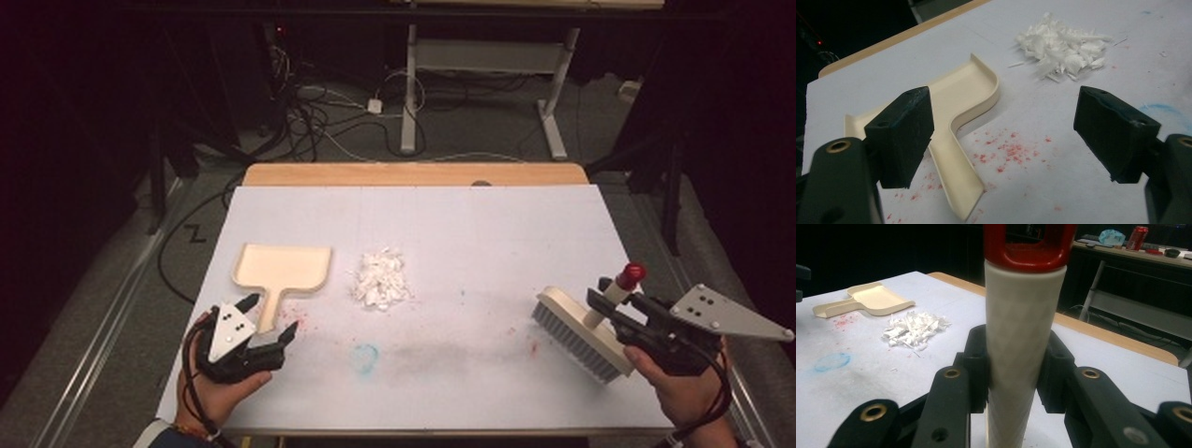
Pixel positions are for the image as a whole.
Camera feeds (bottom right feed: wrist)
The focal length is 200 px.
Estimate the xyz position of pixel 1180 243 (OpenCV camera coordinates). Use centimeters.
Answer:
(129.0, -64.5, 139.4)

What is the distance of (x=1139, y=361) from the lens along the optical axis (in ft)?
1.30

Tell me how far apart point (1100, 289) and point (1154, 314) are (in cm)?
39.0

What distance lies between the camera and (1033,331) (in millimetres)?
71

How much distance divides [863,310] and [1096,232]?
1.65 meters

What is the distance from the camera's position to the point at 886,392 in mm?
292

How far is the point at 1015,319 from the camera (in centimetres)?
6.9

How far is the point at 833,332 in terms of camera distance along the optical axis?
15.68 inches

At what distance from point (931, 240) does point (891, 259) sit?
364 mm

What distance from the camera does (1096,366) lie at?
376 mm

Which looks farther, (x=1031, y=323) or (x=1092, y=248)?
(x=1092, y=248)

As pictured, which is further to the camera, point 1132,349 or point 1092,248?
point 1092,248

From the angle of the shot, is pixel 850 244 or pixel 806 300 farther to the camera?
pixel 850 244

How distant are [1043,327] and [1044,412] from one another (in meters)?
0.25

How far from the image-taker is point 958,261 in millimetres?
1590

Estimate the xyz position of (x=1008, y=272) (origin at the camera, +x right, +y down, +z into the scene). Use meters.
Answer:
(0.005, -0.019, 0.060)

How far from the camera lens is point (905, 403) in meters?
0.28
